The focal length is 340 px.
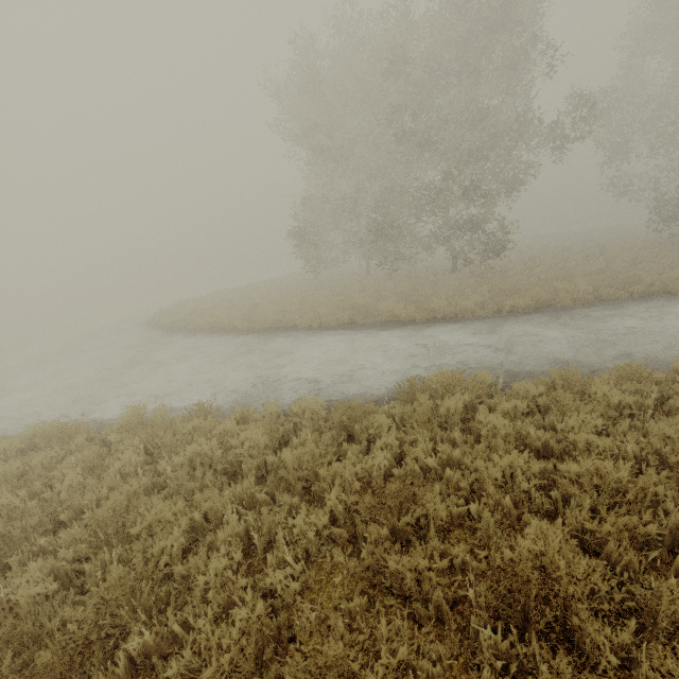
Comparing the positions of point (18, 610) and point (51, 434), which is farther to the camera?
point (51, 434)

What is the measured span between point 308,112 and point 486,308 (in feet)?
56.3

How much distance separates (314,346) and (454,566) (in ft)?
30.4

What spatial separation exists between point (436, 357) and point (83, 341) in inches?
800

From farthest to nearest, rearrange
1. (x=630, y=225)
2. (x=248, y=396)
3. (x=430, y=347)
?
(x=630, y=225)
(x=430, y=347)
(x=248, y=396)

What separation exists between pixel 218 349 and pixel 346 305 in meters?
6.01

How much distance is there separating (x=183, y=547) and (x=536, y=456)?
4.87 m

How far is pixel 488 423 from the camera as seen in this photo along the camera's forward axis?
5.44m

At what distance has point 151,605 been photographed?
3.36 meters

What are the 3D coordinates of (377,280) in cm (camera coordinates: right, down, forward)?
(253, -396, 2281)

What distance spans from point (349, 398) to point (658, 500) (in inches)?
201

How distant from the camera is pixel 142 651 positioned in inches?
115

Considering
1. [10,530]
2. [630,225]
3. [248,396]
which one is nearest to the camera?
[10,530]

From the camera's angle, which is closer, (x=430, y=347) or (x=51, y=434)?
(x=51, y=434)

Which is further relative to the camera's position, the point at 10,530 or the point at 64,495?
the point at 64,495

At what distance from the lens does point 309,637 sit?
9.93 ft

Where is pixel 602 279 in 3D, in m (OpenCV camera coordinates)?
(10.12, -2.31, 13.09)

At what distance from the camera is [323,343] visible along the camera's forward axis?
1245 cm

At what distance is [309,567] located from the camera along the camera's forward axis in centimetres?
369

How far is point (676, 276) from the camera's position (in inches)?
490

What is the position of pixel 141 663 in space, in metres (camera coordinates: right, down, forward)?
(-1.69, 2.76, 2.89)

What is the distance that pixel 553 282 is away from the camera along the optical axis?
13.6 metres

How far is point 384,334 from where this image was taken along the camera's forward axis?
12.3 meters
